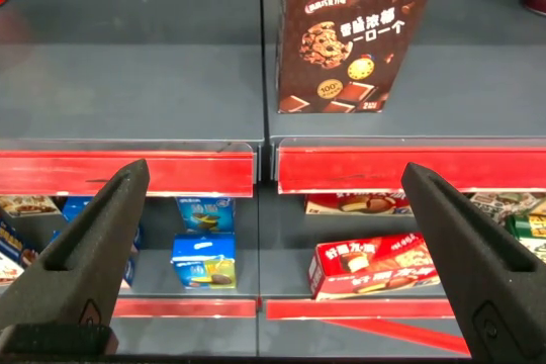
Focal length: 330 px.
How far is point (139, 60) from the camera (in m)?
0.333
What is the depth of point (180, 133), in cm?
27.5
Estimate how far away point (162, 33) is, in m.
0.361
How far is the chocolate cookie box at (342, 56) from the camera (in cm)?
24.4
